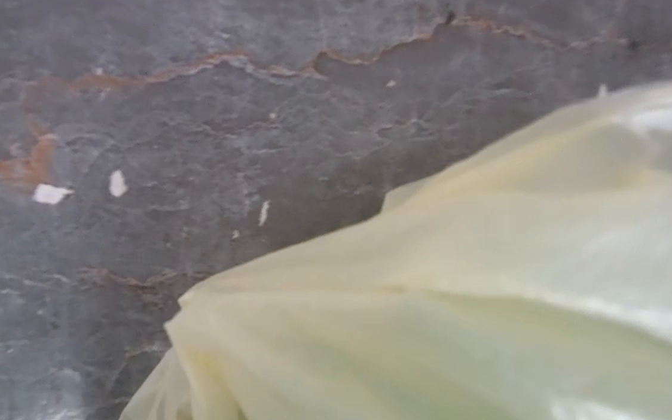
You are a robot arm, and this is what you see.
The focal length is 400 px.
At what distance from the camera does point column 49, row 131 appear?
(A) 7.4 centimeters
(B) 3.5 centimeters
A
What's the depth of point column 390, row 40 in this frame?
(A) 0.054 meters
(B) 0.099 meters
B
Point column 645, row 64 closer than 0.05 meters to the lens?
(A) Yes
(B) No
B
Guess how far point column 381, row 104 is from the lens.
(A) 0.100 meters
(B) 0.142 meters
A
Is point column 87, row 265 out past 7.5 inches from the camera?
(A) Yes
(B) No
B
